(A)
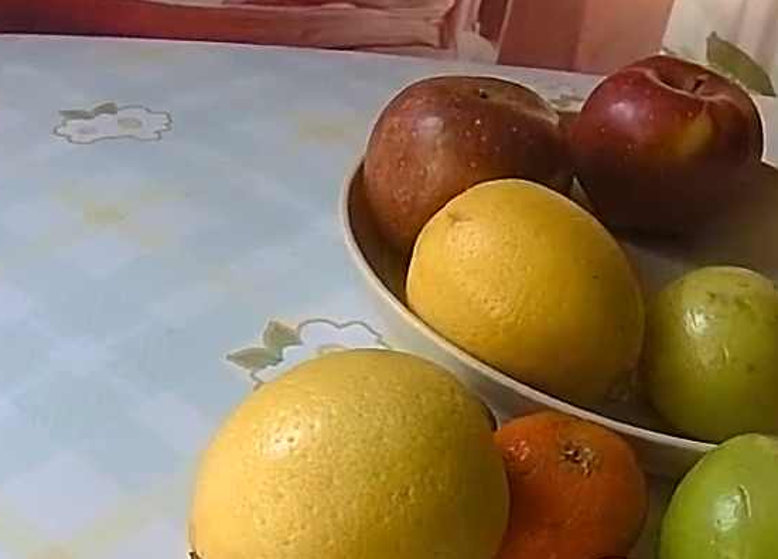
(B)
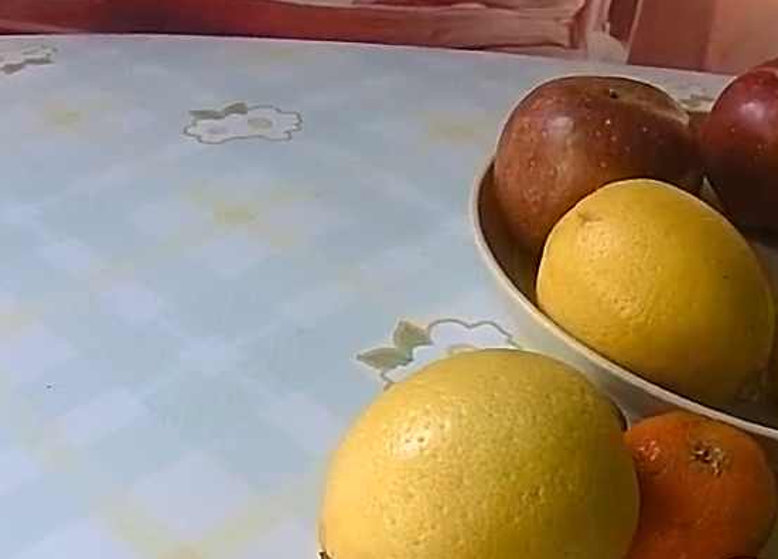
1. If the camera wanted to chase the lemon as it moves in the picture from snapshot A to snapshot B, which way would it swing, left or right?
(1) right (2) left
1
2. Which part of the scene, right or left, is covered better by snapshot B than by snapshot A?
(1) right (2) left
2
